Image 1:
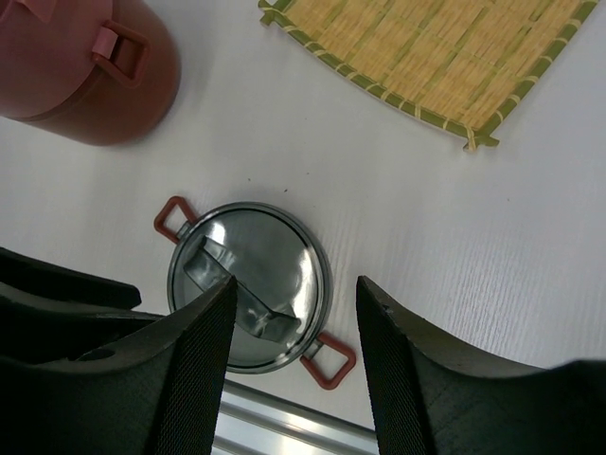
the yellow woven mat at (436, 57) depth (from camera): 292 mm
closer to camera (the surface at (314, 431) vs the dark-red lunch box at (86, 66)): the dark-red lunch box at (86, 66)
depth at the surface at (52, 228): 379 mm
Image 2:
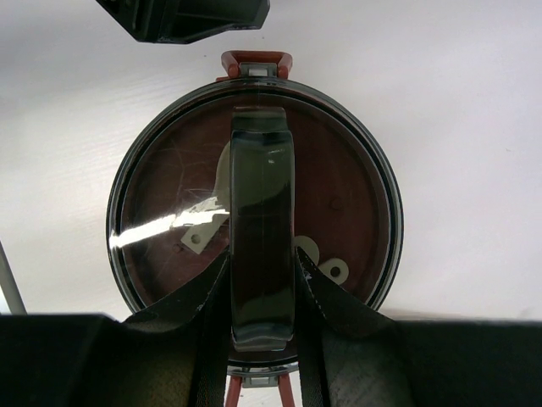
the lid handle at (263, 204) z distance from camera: 111 mm
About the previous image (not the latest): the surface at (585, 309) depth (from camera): 260 mm
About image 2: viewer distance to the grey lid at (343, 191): 166 mm
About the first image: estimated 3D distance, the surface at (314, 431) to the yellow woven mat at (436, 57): 316 mm
